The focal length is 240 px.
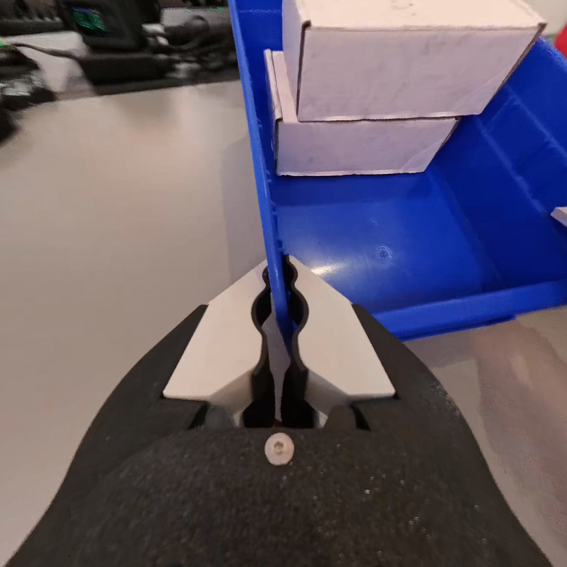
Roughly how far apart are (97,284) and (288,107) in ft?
0.736

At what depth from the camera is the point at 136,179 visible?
265 mm

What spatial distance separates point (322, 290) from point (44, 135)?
15.77 inches

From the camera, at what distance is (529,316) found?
0.691 feet

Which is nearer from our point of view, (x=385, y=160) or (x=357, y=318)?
(x=357, y=318)

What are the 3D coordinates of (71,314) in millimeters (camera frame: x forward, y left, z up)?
(203, 181, -27)

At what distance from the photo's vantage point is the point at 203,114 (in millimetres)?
310

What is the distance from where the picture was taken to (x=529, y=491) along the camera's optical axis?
0.531ft

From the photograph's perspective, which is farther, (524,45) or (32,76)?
(32,76)

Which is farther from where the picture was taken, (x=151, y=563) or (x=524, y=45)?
(x=524, y=45)

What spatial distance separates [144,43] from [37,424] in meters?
0.449

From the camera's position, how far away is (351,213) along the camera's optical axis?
229mm

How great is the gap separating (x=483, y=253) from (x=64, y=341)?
14.58 inches

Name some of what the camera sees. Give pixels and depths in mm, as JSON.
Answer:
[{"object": "blue bin", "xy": [398, 251], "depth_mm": 216}]

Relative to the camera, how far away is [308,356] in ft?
0.244

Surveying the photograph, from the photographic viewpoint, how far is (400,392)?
0.065m

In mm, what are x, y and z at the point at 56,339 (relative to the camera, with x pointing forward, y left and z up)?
(195, 186, -46)

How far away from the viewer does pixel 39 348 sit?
19.2 cm
